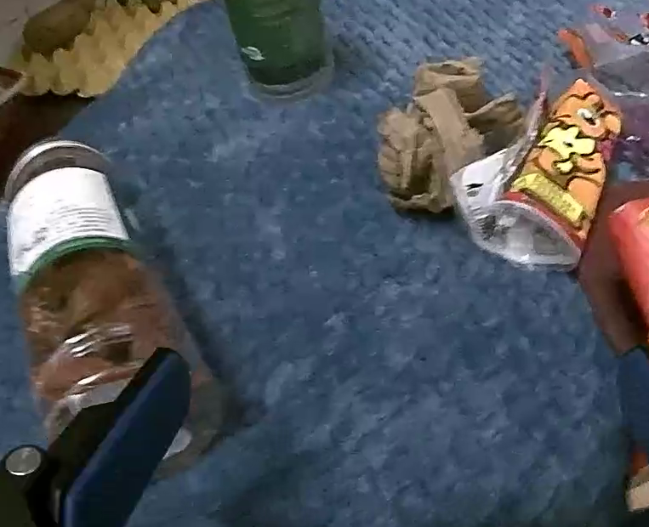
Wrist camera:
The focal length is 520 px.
Give a pixel on a crumpled brown paper ball, and its distance along the optical axis in inches. If something is missing from the image, reply "null".
Answer:
<435, 139>, 7.8 in
is the small orange cartoon packet closer than 4 in to the camera
If something is missing from the image, reply "null".
Answer:
nope
i need the depth for pixel <132, 225>
Use inches.
Answer:
approximately 7.5 in
